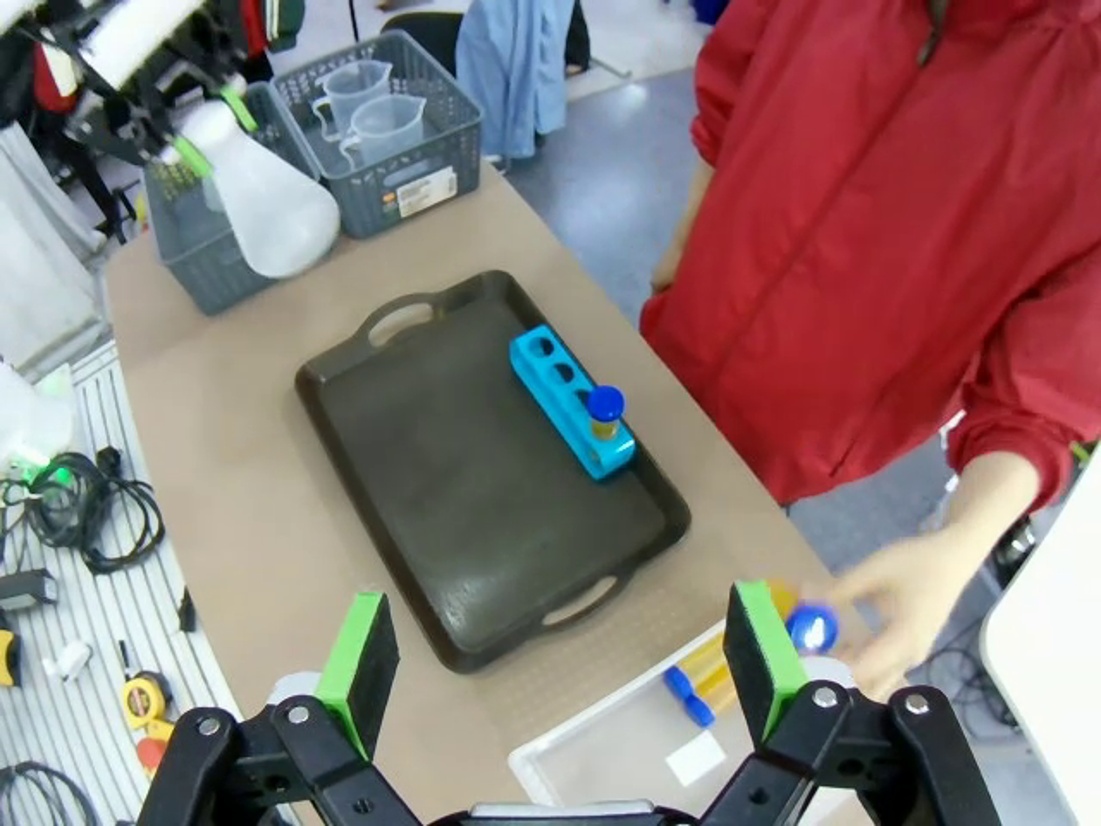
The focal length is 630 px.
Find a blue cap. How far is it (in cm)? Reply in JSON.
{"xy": [606, 403], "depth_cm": 56.1}
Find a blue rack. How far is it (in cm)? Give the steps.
Position in the image: (544, 365)
Endpoints: (523, 334), (619, 466)
Span in the image = sqrt((619 - 523)**2 + (466 - 334)**2) = 163 px
Real span ~ 17.3 cm
Depth = focal length * real span / span in the image = 630 * 17.3 / 163 = 66.9 cm
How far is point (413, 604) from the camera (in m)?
0.568
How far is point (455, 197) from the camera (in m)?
0.827
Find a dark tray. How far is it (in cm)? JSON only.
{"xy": [491, 529], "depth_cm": 62.5}
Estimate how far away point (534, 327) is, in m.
0.714
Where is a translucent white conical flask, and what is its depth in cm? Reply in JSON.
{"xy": [284, 215], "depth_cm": 40.2}
